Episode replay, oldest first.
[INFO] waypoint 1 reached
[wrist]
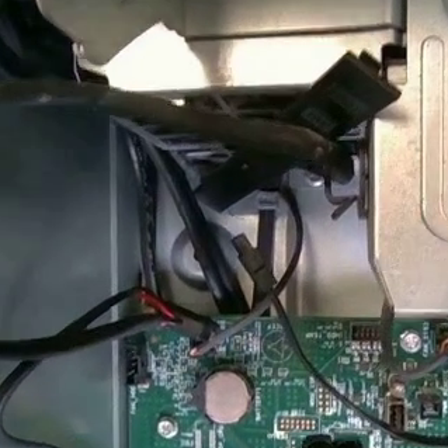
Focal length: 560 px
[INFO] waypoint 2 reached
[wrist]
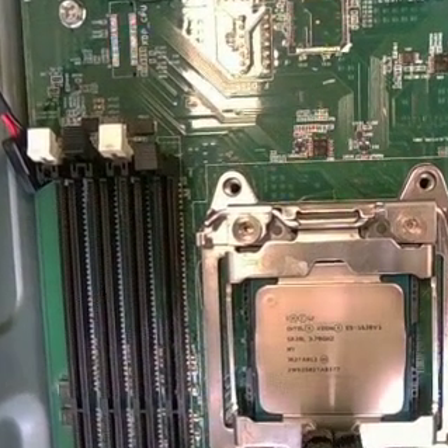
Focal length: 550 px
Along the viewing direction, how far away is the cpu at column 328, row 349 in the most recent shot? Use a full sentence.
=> Seen from the camera, the cpu at column 328, row 349 in the most recent shot lies at a depth of 6.3 in.
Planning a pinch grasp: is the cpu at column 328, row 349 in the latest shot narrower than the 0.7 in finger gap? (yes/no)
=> no
